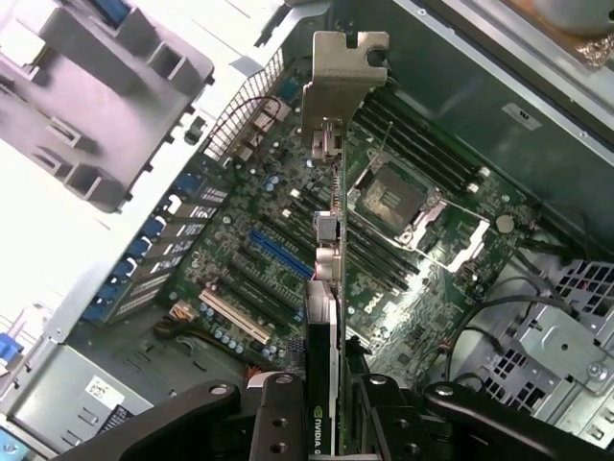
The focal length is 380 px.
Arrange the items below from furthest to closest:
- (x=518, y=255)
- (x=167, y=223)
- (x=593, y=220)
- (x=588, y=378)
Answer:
(x=518, y=255) → (x=593, y=220) → (x=588, y=378) → (x=167, y=223)

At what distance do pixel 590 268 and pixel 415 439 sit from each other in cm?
41.3

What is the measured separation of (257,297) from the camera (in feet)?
1.335

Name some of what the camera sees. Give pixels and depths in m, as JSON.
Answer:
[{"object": "silver bracket", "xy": [345, 71], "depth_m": 0.117}]

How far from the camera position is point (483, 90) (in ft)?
0.936

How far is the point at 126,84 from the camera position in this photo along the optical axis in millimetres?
409

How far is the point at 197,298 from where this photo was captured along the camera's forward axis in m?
0.407

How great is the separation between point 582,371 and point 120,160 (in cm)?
50.2

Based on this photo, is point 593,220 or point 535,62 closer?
point 593,220

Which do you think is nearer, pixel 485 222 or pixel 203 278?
pixel 485 222

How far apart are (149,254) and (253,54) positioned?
0.171m

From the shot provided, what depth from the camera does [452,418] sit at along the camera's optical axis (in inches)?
3.68

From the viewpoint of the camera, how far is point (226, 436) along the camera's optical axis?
9.6 cm

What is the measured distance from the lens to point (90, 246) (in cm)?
42.7

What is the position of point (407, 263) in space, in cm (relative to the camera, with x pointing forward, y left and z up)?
(40.3, -10.8, -3.1)

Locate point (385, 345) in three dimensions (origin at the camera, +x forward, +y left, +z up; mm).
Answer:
(408, -86, -119)

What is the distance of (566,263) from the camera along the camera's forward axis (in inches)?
16.51

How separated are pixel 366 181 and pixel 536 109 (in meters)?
0.174
